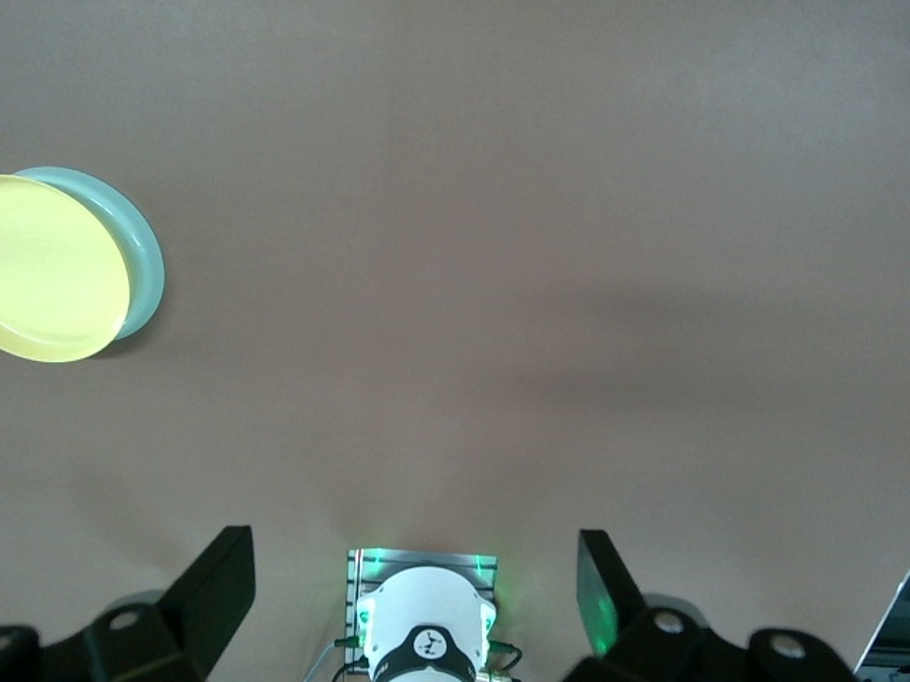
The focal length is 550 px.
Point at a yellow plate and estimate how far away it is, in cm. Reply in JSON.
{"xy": [53, 270], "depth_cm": 55.3}
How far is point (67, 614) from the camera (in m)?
0.731
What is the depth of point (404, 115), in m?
0.522
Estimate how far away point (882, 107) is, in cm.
53.3
